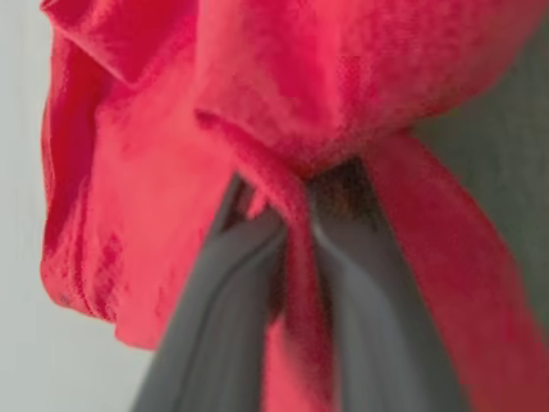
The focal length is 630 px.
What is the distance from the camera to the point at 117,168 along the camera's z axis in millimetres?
216

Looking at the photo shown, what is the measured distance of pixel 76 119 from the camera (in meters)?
0.230

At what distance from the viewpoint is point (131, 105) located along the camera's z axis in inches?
8.19

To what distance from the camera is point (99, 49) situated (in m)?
0.190

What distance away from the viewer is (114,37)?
7.30 inches

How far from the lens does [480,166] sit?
0.130 m

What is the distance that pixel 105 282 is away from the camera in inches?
9.04

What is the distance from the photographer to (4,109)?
2.681 feet

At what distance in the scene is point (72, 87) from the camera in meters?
0.224
